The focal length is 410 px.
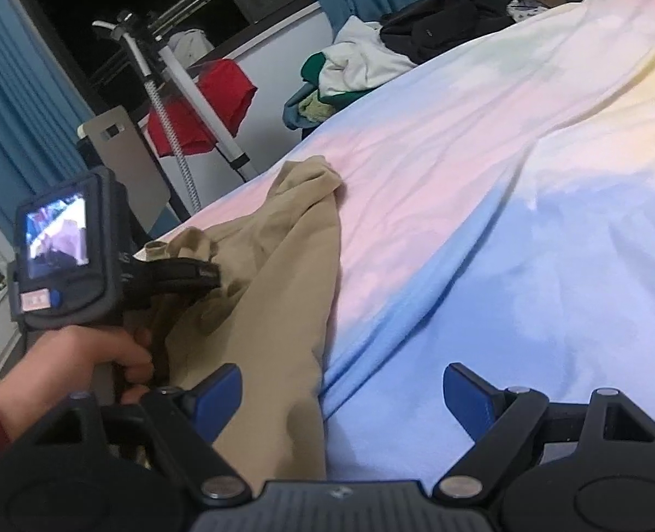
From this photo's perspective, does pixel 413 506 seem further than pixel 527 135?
No

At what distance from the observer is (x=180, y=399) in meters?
0.094

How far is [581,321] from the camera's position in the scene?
0.573 feet

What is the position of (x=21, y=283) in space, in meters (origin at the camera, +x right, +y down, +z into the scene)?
(-0.182, 0.009, 0.191)

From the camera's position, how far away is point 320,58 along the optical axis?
1279 mm

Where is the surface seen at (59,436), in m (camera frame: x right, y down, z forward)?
(-0.058, 0.036, 0.068)

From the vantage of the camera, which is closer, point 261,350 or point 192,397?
point 192,397

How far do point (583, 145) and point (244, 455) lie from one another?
1.077 feet

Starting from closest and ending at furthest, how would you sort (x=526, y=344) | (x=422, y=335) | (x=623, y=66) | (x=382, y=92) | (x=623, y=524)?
(x=623, y=524) → (x=526, y=344) → (x=422, y=335) → (x=623, y=66) → (x=382, y=92)

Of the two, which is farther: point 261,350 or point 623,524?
point 261,350

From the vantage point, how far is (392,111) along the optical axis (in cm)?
47.8

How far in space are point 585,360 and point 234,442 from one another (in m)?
0.188

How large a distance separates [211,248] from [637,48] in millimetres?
553

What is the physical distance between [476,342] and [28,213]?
0.882 feet

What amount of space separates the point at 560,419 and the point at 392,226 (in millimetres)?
251

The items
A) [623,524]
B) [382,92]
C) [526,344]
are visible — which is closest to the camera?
[623,524]

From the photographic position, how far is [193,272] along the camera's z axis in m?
0.285

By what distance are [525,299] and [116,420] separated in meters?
0.201

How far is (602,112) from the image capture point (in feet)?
0.936

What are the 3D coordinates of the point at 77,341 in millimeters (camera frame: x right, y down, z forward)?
(-136, 40, 187)

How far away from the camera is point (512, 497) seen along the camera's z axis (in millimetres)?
50

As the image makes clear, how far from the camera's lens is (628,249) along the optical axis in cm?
18.6

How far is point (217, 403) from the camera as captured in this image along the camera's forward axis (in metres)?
0.109
